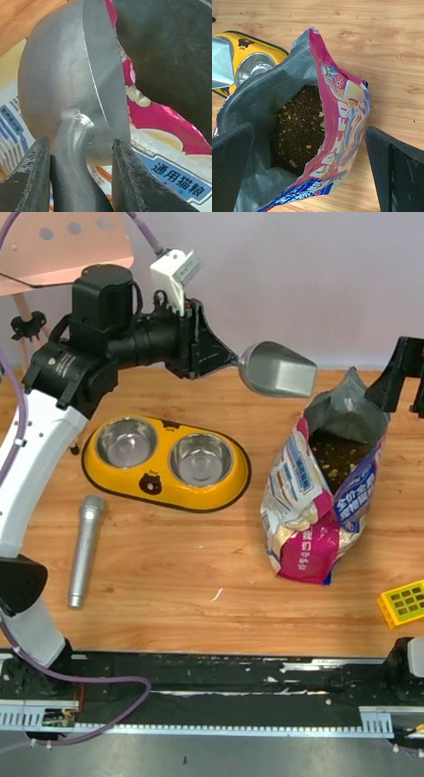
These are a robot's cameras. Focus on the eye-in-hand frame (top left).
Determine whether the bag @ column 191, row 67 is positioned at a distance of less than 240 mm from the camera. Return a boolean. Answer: False
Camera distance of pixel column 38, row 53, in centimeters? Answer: 17.9 cm, roughly.
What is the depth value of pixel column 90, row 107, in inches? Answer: It's 6.5 in away.
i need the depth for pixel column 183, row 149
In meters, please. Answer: Around 0.323 m.
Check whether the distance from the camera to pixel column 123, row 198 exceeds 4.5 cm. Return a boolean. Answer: True
